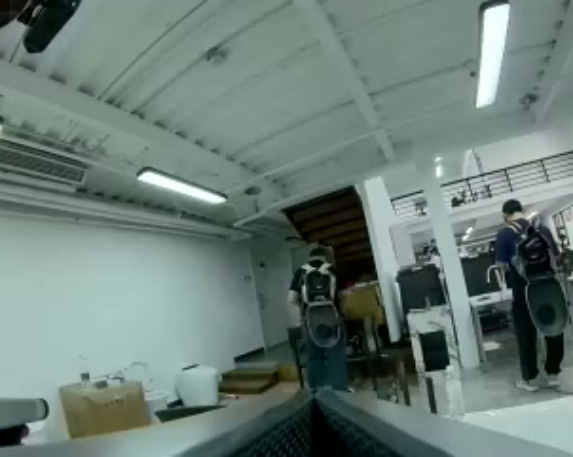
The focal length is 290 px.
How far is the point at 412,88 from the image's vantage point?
2.360 metres

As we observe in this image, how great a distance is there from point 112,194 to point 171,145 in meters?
1.453

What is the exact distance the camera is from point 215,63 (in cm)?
188.7

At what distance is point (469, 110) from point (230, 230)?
3.811m

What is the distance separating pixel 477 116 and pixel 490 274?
185.1 centimetres

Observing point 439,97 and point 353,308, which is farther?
point 353,308

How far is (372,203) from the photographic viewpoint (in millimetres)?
3895

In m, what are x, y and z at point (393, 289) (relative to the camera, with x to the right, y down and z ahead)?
(1.447, 0.818, 3.637)

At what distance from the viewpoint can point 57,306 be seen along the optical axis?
2575mm

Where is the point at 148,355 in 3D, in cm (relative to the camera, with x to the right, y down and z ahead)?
(-177.1, 157.5, 328.3)

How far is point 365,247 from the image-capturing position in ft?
15.158

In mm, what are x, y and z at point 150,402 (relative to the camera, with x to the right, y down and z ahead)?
(-1468, 1800, 2589)

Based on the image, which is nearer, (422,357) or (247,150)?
(422,357)

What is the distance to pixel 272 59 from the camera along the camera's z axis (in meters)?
1.950

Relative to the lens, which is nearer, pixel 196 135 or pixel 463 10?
pixel 463 10

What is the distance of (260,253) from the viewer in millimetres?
5182

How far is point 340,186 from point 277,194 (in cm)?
90.3

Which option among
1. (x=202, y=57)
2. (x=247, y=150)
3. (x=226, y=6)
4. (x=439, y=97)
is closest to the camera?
(x=226, y=6)

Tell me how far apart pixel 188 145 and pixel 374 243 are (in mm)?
2503

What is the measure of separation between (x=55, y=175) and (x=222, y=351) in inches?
133.65

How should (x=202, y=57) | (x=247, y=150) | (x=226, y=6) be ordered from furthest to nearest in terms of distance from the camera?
1. (x=247, y=150)
2. (x=202, y=57)
3. (x=226, y=6)

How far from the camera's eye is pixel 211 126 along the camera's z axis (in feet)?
8.575

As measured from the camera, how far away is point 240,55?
1.881 m
